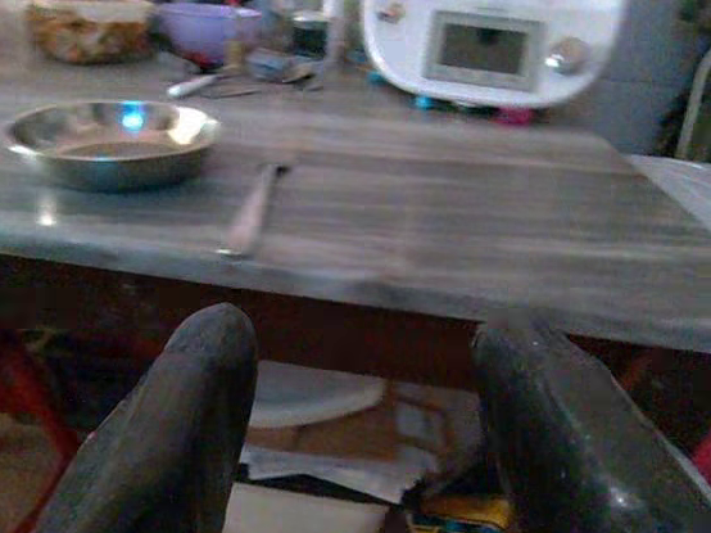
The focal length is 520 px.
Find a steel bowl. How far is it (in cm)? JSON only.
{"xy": [111, 147], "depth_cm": 36.8}
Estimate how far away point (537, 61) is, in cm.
57.4
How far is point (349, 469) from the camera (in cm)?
69.4
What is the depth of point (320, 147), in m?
0.429
